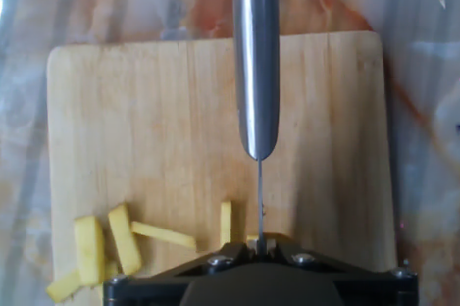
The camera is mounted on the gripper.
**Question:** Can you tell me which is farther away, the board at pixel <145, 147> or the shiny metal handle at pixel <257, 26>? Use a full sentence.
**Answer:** Measured from the camera, the farther of the board at pixel <145, 147> and the shiny metal handle at pixel <257, 26> is the board.

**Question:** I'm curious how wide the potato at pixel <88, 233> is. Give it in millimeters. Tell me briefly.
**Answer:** For the potato at pixel <88, 233>, the width is 17mm.

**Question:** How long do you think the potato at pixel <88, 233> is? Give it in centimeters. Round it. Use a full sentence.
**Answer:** Based on the photo, the length of the potato at pixel <88, 233> is estimated at 5cm.

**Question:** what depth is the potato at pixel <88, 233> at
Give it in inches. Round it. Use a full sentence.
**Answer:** From the viewpoint of this photo, the potato at pixel <88, 233> is 12in away.

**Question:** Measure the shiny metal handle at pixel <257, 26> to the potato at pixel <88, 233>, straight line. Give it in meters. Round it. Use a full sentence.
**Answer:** Taking depth into account, the shiny metal handle at pixel <257, 26> and the potato at pixel <88, 233> are 0.22m apart.

